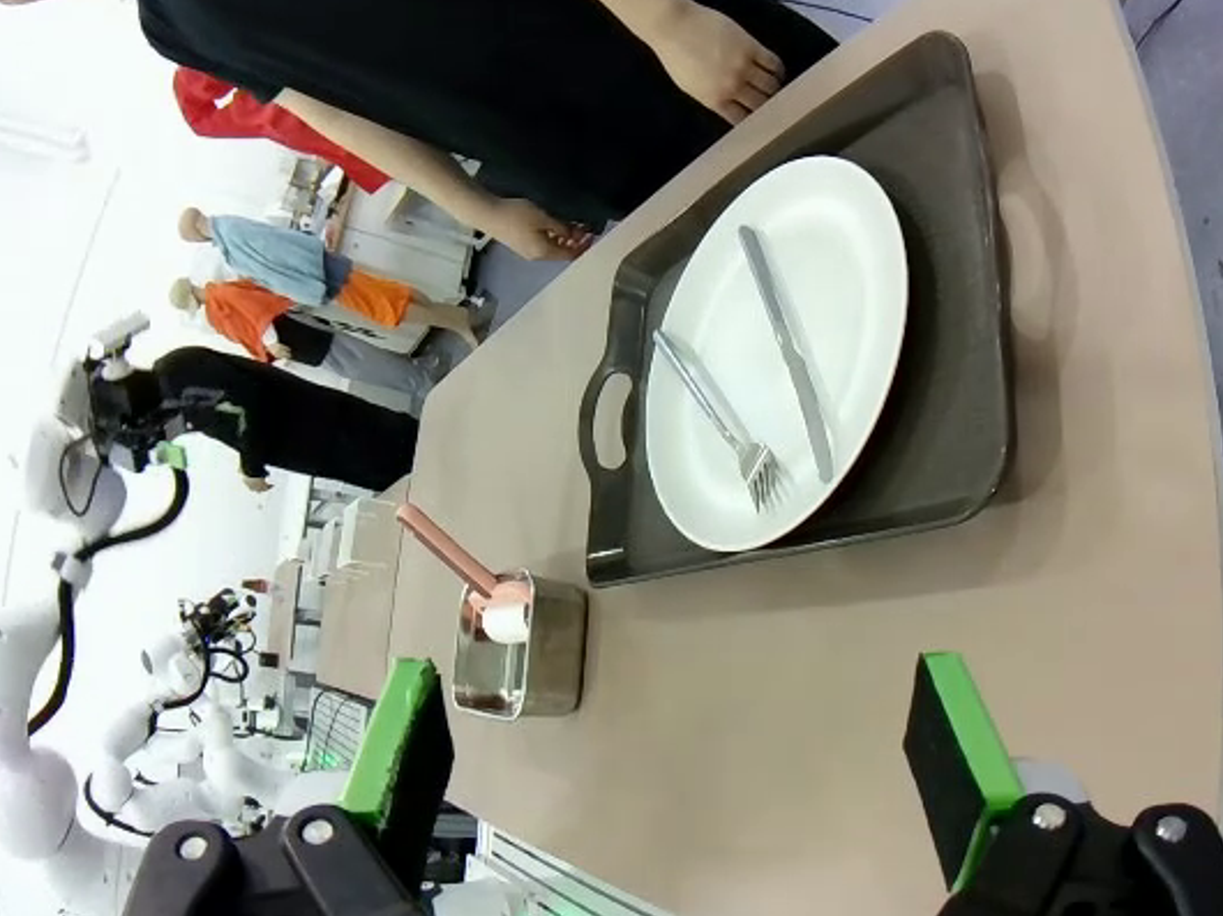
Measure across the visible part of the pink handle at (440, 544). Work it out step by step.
Physical size ≈ 10.6 cm
Edge pixels: (400, 509), (492, 589)
Size in pixels = √((492 - 400)² + (589 - 509)²) = 122 px
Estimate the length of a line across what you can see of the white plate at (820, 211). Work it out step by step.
Physical size ≈ 25.4 cm
Edge pixels: (712, 547), (841, 159)
Size in pixels = √((841 - 712)² + (547 - 159)²) = 409 px
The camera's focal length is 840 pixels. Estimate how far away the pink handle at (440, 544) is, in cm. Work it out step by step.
Depth = focal length · physical size / size in pixels = 840 · 10.6 / 122 = 73.0 cm
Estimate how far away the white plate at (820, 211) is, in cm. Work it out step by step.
Depth = focal length · physical size / size in pixels = 840 · 25.4 / 409 = 52.2 cm
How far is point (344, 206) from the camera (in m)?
4.288
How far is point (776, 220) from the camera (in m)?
0.548
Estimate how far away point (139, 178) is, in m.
4.377
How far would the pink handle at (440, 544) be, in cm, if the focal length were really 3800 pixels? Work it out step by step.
Depth = focal length · physical size / size in pixels = 3800 · 10.6 / 122 = 330.2 cm
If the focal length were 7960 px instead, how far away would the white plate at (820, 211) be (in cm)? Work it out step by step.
Depth = focal length · physical size / size in pixels = 7960 · 25.4 / 409 = 494.3 cm
